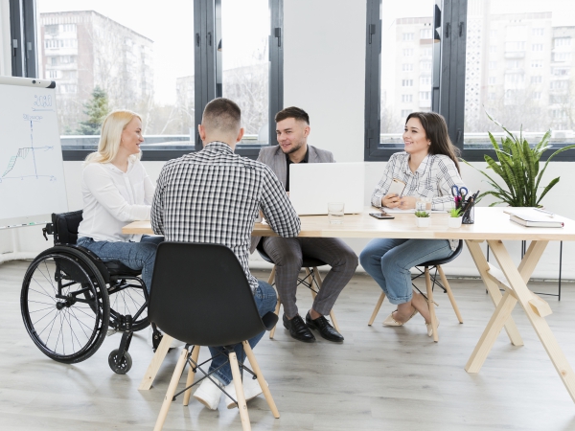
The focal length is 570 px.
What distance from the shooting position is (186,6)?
4.74 m

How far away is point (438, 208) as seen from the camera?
3022mm

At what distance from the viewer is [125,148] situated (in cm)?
292

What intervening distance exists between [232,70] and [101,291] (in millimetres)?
2779

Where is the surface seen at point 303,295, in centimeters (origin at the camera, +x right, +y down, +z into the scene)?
(11, 56, 401)

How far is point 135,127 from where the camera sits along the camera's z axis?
291 centimetres

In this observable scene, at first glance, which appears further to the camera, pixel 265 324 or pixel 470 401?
pixel 470 401

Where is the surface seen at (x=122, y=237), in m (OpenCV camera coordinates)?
(-0.83, 0.11, 2.85)

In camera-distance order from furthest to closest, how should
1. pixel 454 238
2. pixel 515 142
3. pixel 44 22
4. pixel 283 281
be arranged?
pixel 44 22 → pixel 515 142 → pixel 283 281 → pixel 454 238

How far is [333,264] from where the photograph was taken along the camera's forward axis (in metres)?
3.08

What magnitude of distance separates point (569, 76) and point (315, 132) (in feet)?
6.47

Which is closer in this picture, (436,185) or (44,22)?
(436,185)

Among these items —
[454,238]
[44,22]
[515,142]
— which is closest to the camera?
[454,238]

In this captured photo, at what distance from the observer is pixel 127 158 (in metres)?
3.00

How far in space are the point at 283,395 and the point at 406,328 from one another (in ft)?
3.71

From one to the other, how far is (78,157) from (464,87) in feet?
10.7

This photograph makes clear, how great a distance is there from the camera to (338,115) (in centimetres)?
447

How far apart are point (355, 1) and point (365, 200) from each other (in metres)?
1.53

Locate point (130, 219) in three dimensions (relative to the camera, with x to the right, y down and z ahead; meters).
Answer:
(-0.76, 0.02, 2.74)

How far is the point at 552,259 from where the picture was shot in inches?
172

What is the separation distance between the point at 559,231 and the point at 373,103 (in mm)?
2410

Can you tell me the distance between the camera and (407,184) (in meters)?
3.40

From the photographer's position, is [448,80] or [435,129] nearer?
[435,129]
